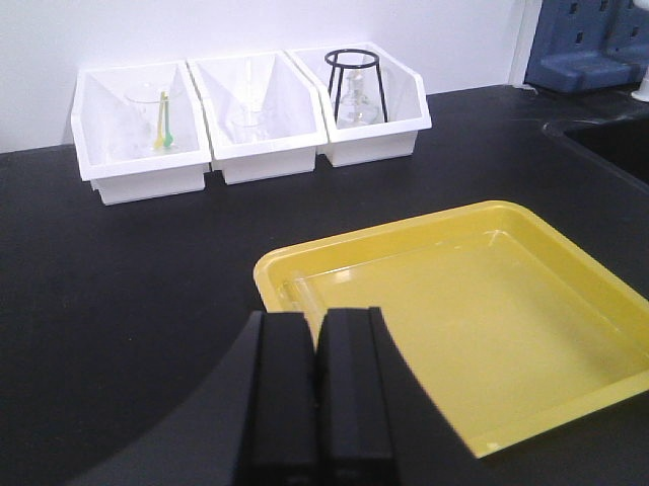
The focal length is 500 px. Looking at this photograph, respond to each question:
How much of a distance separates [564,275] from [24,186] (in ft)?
2.265

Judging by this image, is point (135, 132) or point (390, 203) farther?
point (135, 132)

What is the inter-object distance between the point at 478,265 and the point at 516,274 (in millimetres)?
40

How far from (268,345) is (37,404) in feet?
1.324

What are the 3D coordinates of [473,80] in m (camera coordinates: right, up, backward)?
(0.313, 0.280, -0.991)

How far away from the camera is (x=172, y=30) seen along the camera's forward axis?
75.9 centimetres

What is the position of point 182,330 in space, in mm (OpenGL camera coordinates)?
(-127, -105, -484)

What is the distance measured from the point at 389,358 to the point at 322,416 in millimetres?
21

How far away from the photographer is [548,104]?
0.930 metres

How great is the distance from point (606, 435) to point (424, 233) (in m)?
0.255

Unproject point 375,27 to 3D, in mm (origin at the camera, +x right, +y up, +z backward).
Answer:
(106, 334, -863)

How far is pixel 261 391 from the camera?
0.299 feet

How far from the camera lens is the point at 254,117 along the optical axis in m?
0.847

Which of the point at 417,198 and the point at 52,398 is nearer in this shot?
the point at 52,398

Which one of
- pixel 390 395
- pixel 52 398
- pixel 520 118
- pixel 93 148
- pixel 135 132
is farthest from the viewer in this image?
pixel 520 118

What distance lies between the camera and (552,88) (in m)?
0.956

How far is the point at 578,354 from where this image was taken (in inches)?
18.06

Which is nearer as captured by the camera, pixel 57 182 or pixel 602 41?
pixel 57 182

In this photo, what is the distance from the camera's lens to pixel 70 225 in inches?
24.54

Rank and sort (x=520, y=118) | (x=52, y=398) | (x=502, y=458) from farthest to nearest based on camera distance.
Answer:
1. (x=520, y=118)
2. (x=52, y=398)
3. (x=502, y=458)

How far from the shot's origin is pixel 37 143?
78.4cm

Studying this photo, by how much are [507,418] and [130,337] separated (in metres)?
0.341

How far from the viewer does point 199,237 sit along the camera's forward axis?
0.602 meters
